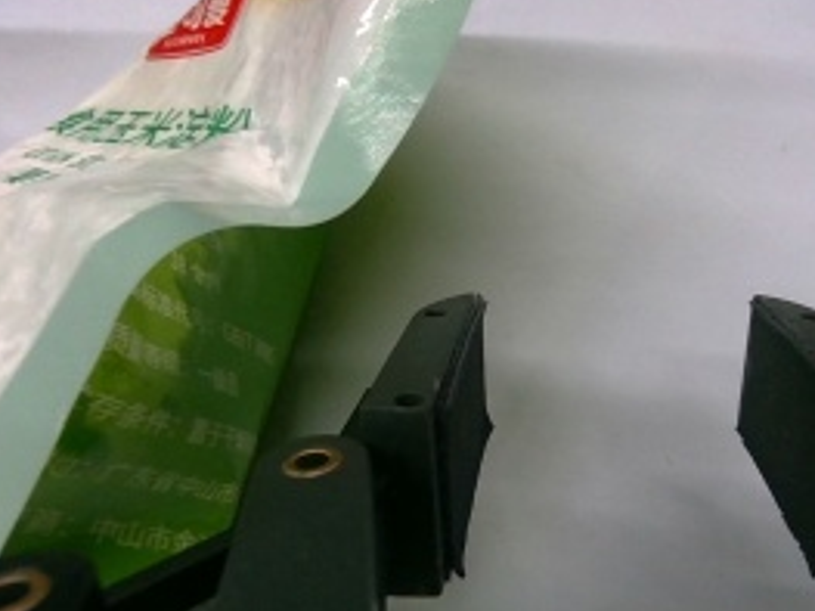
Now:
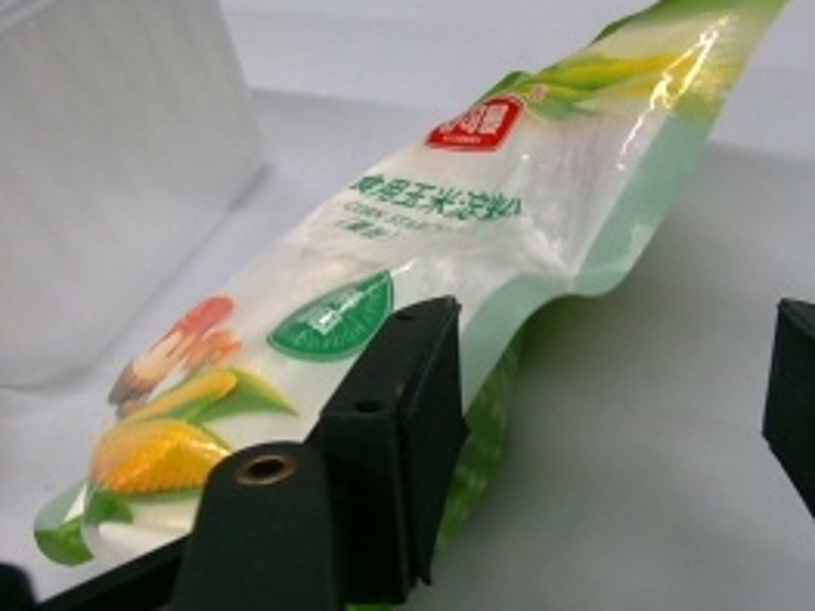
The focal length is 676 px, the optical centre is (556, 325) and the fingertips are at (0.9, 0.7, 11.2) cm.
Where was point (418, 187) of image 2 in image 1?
[132, 116]
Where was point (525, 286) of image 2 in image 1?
[168, 221]
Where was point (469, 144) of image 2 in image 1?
[193, 45]
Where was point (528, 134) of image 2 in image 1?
[260, 17]
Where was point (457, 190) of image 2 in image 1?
[176, 111]
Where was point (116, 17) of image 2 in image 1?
out of view
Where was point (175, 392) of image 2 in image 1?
out of view
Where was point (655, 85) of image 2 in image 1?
out of view
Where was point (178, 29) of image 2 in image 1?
out of view
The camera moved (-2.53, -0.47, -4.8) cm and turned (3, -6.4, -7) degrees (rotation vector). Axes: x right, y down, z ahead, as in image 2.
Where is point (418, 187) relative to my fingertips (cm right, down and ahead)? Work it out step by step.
In image 1: (132, 116)
Lens distortion: small
Corrected for the turn = (132, 116) rotated by (-3, 6.4, 7) degrees = (260, 123)
Shift in x = 260 − 418 = -158 px
Pixels from centre = 260 − 556 = -296 px
Depth = (focal length × move right − pixels from centre × move ahead) / shift = (676 × (-2.53) − (-296) × (-4.8)) / (-158) = (-1710.28 − 1420.8) / (-158) = -3131.08 / (-158) = 19.8 cm
Right of the camera = (x − centre x) × depth / focal length = (418 − 556) × 19.8 / 676 = -4.0 cm
Down from the camera = (y − centre y) × depth / focal length = (187 − 325) × 19.8 / 676 = -4.0 cm
Offset = (right, down, depth) − fingertips = (-4.0, -4.0, 19.8) − (0.9, 0.7, 11.2) = (-4.9, -4.7, 8.6) cm
Between the fingers? no
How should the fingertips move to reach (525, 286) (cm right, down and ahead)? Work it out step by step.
In image 1: (168, 221)
Lens distortion: small
Corrected for the turn = (168, 221) rotated by (-3, 6.4, 7) degrees = (277, 222)
Shift in x = 277 − 525 = -248 px
Pixels from centre = 277 − 556 = -279 px
Depth = (focal length × move right − pixels from centre × move ahead) / shift = (676 × (-2.53) − (-279) × (-4.8)) / (-248) = (-1710.28 − 1339.2) / (-248) = -3049.48 / (-248) = 12.3 cm
Right of the camera = (x − centre x) × depth / focal length = (525 − 556) × 12.3 / 676 = -0.6 cm
Down from the camera = (y − centre y) × depth / focal length = (286 − 325) × 12.3 / 676 = -0.7 cm
Offset = (right, down, depth) − fingertips = (-0.6, -0.7, 12.3) − (0.9, 0.7, 11.2) = (-1.5, -1.4, 1.1) cm
Between the fingers? maybe
